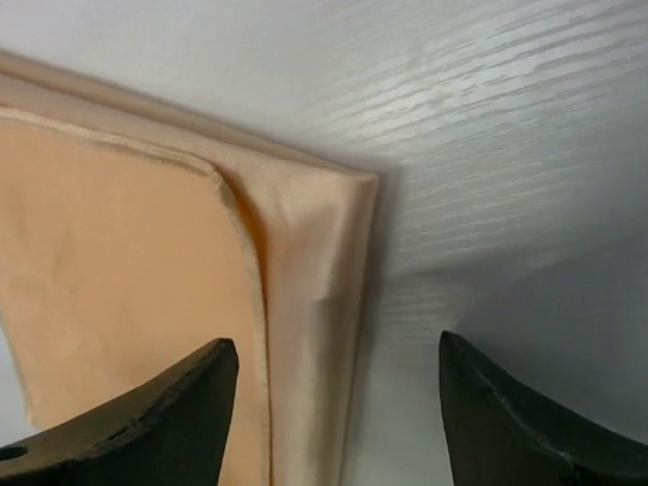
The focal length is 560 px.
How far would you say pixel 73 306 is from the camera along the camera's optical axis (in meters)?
0.28

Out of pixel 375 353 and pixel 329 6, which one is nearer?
pixel 329 6

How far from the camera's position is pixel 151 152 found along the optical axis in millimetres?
196

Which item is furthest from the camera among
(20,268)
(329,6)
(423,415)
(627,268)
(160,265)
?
(20,268)

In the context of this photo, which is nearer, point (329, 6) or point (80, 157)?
point (329, 6)

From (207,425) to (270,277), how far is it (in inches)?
2.72

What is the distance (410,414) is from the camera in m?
0.17

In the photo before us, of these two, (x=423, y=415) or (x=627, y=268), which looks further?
(x=423, y=415)

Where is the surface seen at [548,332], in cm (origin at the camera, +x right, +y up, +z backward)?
(5.4, -2.1, -13.1)

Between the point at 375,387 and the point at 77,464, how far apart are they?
11.5 cm

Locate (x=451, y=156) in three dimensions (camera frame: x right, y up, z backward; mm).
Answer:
(30, 20, -132)

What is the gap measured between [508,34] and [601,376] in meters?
0.08

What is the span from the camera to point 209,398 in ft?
0.39

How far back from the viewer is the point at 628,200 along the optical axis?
0.11m

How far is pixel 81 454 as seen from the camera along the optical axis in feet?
0.24

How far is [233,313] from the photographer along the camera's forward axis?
20.0 cm

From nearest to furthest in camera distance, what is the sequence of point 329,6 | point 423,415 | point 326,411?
1. point 329,6
2. point 423,415
3. point 326,411

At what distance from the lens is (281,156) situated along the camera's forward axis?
6.49 inches

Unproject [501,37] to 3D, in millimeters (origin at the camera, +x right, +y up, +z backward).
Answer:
(37, 43, -117)

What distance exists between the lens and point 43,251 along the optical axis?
0.28 metres

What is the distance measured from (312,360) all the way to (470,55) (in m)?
0.10

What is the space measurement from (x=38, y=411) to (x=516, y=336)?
0.34 m
